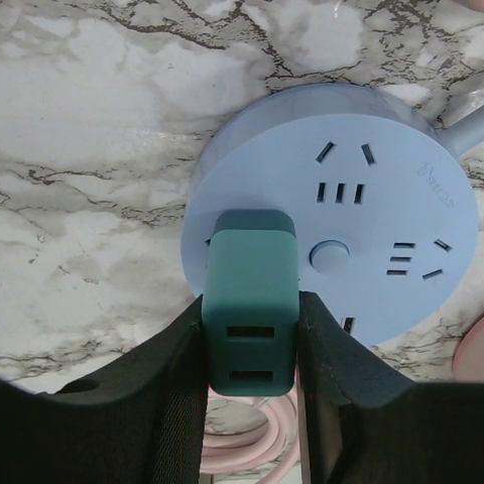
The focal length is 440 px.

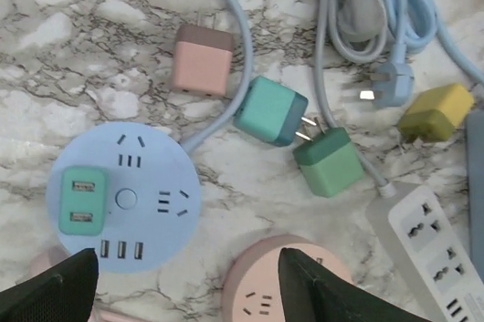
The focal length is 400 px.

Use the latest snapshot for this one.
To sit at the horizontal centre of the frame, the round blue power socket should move right.
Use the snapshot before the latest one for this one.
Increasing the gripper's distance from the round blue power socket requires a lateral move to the left.
